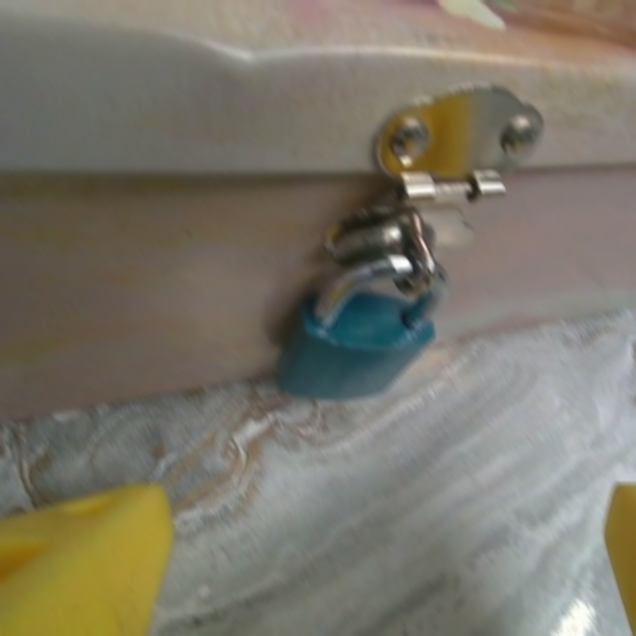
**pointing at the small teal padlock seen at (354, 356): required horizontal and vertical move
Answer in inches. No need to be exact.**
Slide 0 inches to the left and 1 inch up.

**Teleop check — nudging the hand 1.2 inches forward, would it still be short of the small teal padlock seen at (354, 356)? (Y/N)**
N

